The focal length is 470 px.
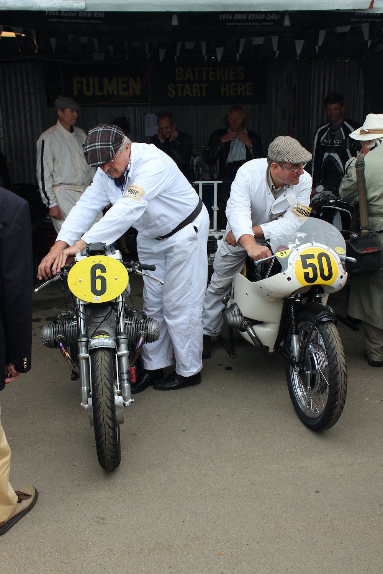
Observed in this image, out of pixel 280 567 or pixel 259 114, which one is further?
pixel 259 114

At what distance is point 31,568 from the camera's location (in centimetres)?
198

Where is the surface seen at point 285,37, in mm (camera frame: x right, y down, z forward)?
(1399, -3717, 7008)

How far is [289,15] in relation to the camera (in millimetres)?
5465

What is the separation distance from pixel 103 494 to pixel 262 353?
2.12 metres

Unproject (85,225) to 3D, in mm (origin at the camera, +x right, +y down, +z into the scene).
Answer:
(-727, -423, 3244)

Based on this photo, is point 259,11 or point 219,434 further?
point 259,11

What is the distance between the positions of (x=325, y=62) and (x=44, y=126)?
200 inches

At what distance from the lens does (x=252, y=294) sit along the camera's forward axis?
10.7 ft

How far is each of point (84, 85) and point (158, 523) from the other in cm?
762

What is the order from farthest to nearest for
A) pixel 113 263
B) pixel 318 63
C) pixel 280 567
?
pixel 318 63
pixel 113 263
pixel 280 567

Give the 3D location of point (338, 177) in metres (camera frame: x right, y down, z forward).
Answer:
(1.92, -1.42, 6.13)

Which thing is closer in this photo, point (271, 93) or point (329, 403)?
point (329, 403)

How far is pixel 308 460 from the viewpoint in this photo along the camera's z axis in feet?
8.68

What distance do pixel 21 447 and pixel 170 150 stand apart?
5.27 m

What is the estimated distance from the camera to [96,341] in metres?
2.47

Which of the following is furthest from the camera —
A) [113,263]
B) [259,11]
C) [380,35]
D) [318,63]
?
[318,63]

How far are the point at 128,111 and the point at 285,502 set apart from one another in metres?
7.55

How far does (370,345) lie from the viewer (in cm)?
381

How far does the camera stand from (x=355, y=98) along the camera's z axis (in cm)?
839

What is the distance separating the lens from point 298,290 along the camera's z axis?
2.94m

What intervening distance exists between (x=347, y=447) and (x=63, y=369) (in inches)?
91.3

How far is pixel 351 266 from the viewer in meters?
3.47
